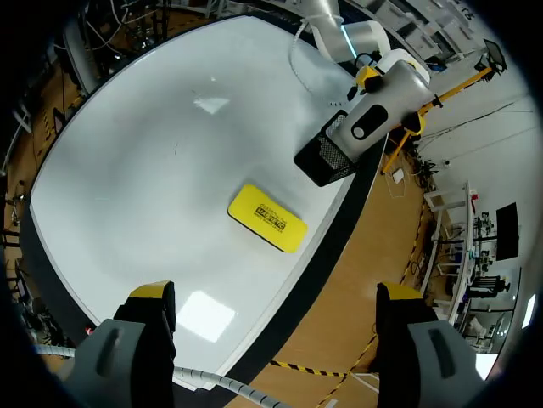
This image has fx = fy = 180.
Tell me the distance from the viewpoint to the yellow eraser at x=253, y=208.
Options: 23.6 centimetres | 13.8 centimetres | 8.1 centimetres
23.6 centimetres
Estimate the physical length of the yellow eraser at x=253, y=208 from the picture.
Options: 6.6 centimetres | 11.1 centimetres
11.1 centimetres
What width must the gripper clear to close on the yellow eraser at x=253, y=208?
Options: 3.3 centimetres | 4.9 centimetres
4.9 centimetres
